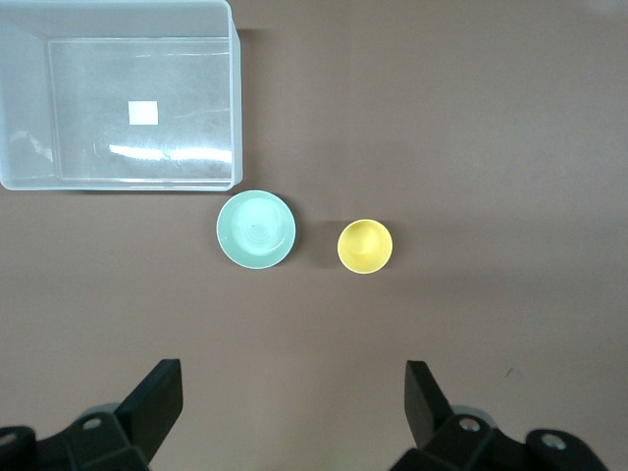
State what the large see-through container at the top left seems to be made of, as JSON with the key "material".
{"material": "plastic"}

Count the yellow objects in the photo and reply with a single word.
One

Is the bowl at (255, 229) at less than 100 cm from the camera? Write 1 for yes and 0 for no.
1

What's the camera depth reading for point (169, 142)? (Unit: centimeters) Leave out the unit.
60.1

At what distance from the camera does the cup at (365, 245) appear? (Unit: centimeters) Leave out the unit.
60.1

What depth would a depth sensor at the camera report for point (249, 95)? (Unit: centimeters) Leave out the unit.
58.7

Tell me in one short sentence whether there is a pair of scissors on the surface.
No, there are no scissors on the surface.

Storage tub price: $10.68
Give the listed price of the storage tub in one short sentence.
The storage tub is priced at $10.68.

